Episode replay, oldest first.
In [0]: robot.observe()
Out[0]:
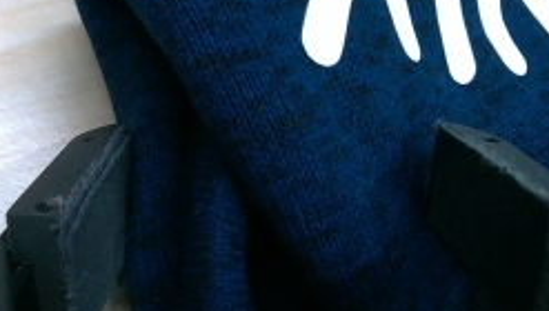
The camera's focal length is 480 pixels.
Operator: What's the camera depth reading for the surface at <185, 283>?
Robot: Its depth is about 3.0 inches.
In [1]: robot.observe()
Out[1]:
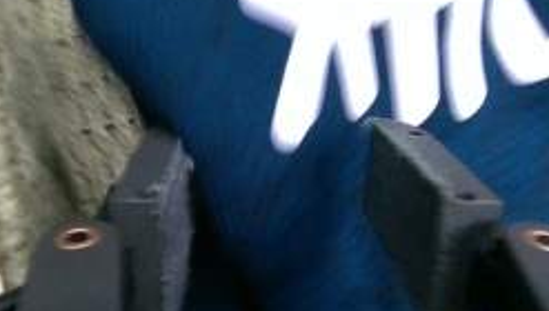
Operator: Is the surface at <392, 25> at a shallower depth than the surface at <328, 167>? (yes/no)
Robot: no
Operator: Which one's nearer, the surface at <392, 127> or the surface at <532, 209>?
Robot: The surface at <392, 127> is the nearer one.
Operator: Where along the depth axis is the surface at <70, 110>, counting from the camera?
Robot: The camera is 8.2 inches from the surface at <70, 110>.
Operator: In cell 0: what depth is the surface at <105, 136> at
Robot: Estimated at 3.2 inches.
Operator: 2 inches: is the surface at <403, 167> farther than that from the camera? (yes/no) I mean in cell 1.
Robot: yes
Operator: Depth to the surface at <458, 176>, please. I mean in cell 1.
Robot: The camera is 3.1 inches from the surface at <458, 176>.
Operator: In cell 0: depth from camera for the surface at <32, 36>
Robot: It's roughly 4.5 inches from the lens.
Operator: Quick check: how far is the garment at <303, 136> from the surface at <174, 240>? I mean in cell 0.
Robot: ~1.1 inches
